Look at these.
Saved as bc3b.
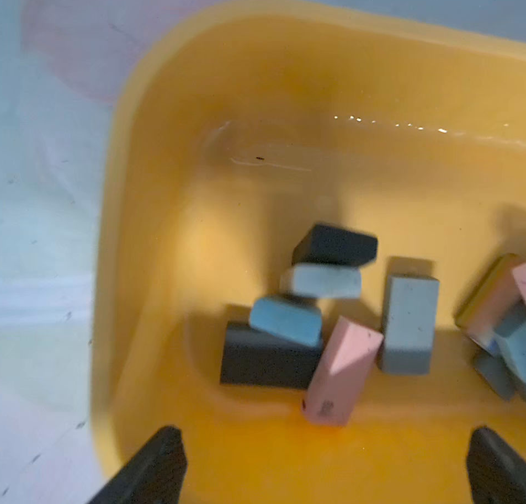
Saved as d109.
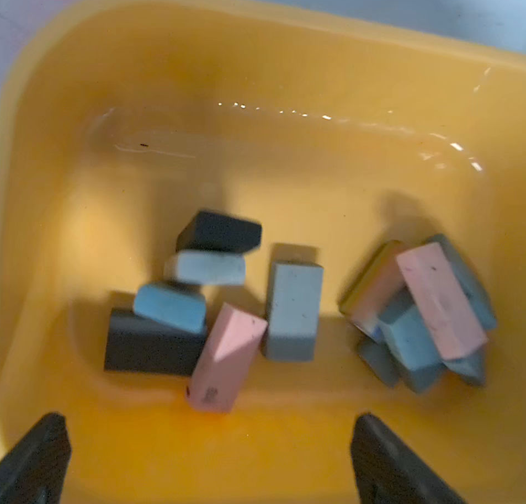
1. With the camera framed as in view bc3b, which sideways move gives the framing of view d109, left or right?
Right
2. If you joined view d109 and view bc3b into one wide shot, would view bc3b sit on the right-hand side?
No
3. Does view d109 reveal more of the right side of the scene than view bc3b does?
Yes
